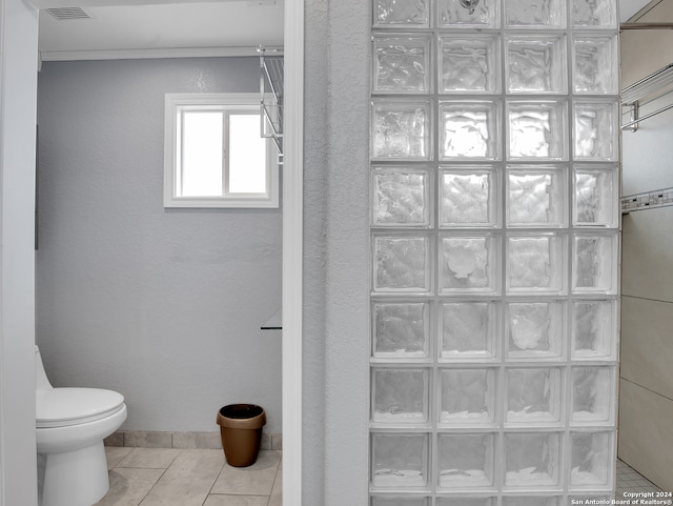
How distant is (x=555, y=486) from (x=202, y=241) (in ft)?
6.73

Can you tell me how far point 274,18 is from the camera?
219cm

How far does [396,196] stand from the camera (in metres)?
1.19

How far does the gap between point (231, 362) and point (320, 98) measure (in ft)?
5.93

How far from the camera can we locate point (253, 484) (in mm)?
2191

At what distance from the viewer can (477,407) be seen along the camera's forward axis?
3.91 ft

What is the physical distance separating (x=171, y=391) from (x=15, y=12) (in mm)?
1970

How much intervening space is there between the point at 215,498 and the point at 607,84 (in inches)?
88.4

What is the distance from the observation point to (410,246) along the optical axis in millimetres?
1188

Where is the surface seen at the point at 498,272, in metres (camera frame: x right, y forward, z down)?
(0.43, 1.17, 0.05)

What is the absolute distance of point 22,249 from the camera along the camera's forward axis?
144cm

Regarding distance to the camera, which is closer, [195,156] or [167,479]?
[167,479]

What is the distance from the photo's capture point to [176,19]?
2.21m

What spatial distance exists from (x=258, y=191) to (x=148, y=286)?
845 mm

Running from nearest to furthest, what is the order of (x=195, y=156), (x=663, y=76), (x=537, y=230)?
1. (x=537, y=230)
2. (x=663, y=76)
3. (x=195, y=156)

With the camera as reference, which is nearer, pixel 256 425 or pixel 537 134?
pixel 537 134

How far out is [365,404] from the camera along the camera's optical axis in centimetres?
115

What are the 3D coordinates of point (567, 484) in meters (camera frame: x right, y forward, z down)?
(0.61, 1.16, 0.61)

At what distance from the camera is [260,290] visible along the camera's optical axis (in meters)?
2.53

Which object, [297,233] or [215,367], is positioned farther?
[215,367]

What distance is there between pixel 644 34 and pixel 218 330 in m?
2.33

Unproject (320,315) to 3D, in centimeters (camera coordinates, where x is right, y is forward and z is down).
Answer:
(-4, 120, 17)

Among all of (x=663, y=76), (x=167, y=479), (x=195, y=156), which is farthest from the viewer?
(x=195, y=156)
